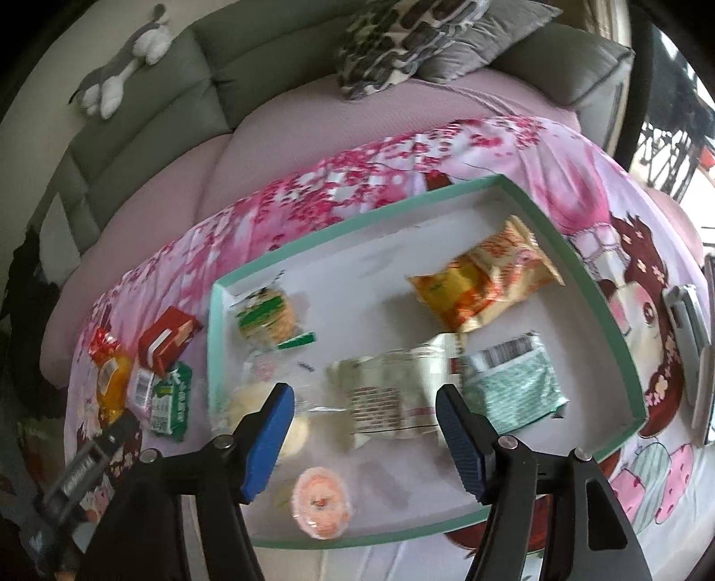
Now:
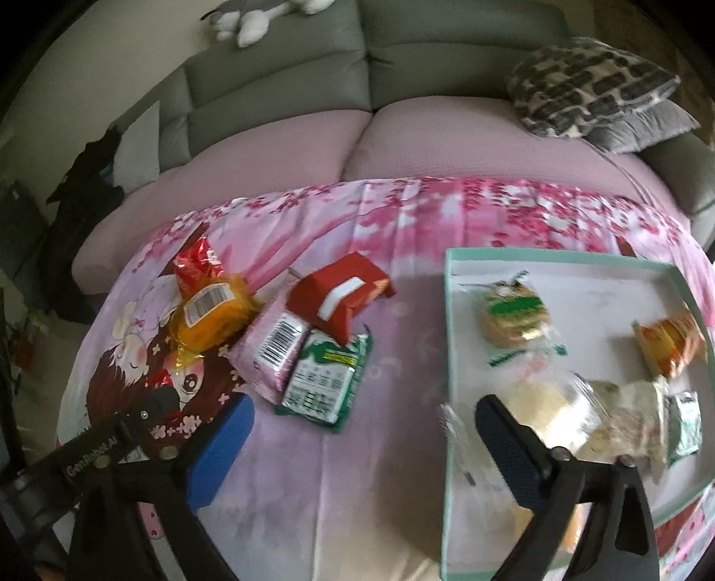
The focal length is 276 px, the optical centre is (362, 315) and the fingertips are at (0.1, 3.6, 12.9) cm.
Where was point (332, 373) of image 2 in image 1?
[164, 401]
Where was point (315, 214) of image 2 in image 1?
[163, 275]
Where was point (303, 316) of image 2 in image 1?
[147, 368]
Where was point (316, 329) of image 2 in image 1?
[155, 374]
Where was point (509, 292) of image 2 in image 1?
[256, 301]
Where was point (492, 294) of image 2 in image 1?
[242, 309]
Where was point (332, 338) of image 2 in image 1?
[161, 378]
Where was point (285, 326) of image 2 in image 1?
[141, 378]
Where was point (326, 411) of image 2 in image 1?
[166, 427]
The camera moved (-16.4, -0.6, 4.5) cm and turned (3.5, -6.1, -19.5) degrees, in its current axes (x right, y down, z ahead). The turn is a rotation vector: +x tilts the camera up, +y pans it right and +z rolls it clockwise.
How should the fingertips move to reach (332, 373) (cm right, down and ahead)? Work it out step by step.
Same point in image 1: (164, 401)
Lens distortion: too large to triangulate
Depth by eye ≈ 17.3 cm
Right of the camera = (x − centre x) × depth / focal length = (332 − 362) × 17.3 / 276 = -1.9 cm
Down from the camera = (y − centre y) × depth / focal length = (373 − 315) × 17.3 / 276 = 3.6 cm
Offset = (right, down, depth) − fingertips = (-1.9, 3.6, 17.3) − (0.1, 3.6, 12.9) = (-2.0, 0.0, 4.4) cm
Between the fingers? no
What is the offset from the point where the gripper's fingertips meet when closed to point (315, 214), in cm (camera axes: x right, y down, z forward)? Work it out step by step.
Same point in image 1: (163, 275)
Lens distortion: too large to triangulate
Depth by eye ≈ 30.8 cm
Right of the camera ≈ -5.6 cm
Down from the camera ≈ -12.0 cm
Offset = (right, down, depth) − fingertips = (-5.6, -12.0, 30.8) − (0.1, 3.6, 12.9) = (-5.7, -15.6, 17.9) cm
Between the fingers? no
